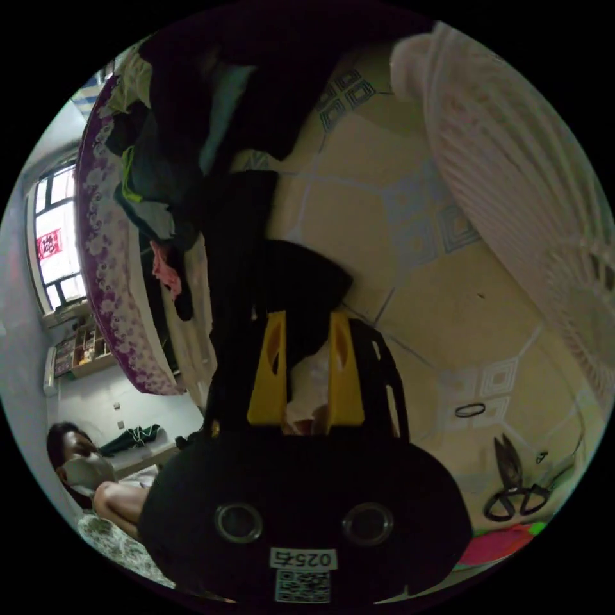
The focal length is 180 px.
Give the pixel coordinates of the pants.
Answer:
[301, 282]

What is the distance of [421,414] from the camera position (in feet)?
0.474

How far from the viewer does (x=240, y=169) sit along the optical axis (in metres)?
0.229

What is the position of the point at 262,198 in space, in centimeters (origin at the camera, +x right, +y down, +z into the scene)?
(-6.0, -14.7, 19.8)

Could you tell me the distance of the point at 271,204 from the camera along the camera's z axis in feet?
0.676

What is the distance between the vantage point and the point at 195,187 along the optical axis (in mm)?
234

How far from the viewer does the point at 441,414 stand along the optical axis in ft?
0.424

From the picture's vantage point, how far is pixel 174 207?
352 millimetres

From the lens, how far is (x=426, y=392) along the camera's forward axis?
0.453 feet

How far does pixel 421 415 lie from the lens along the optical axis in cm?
14.5

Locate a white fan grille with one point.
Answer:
(512, 166)

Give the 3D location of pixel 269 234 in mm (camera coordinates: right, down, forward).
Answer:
(-53, -106, 224)
